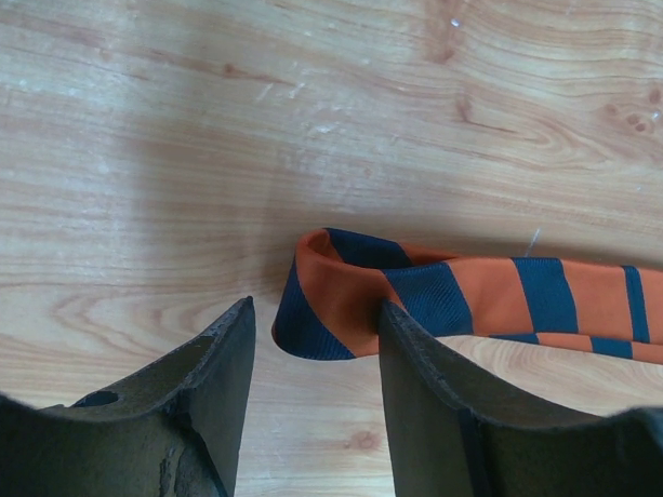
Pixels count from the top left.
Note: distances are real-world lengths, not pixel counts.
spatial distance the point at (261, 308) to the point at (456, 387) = 9.5 centimetres
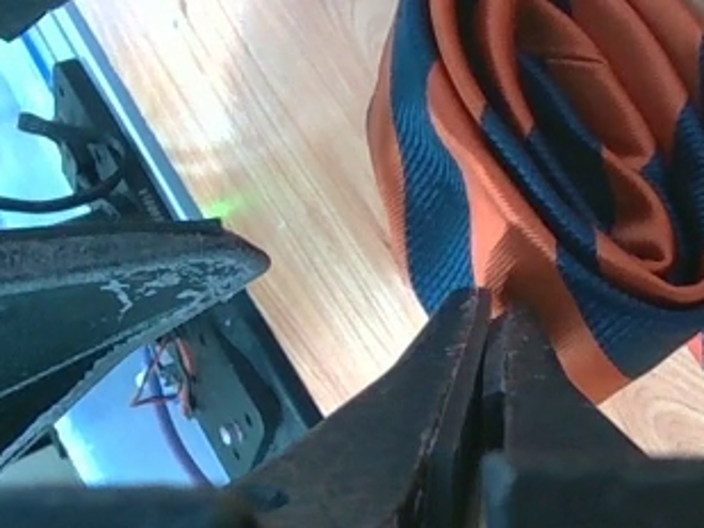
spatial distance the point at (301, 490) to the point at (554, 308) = 6.8 centimetres
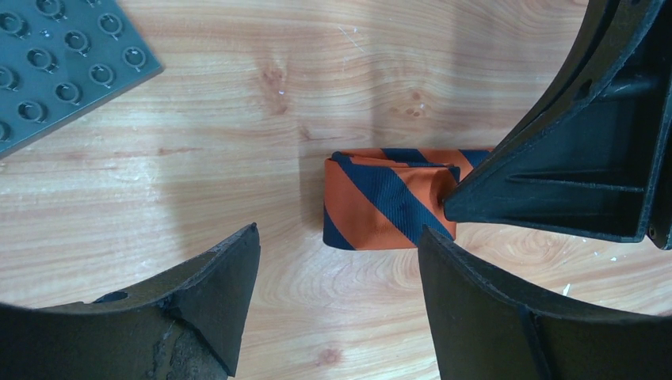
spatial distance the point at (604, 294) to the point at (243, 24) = 37.0 centimetres
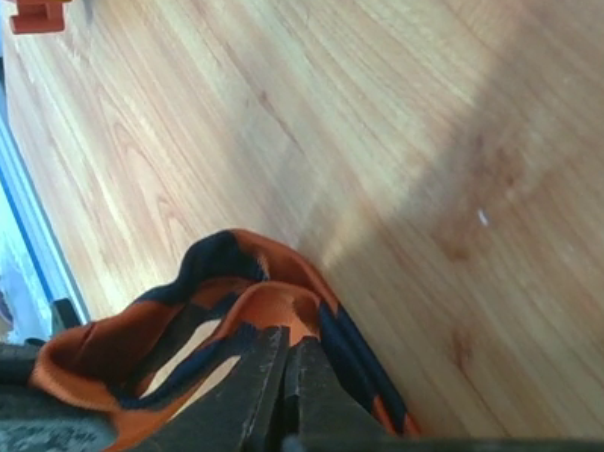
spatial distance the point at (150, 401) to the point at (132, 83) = 13.6 centimetres
